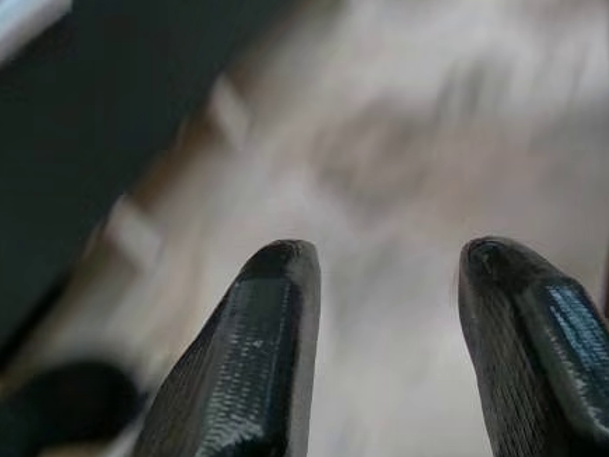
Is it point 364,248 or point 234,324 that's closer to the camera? point 234,324
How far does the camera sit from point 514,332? 2.7 inches
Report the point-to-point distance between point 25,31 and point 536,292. 40.3 inches
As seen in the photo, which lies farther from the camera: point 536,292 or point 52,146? point 52,146
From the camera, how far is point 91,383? 35.2 inches
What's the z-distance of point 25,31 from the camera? 36.4 inches
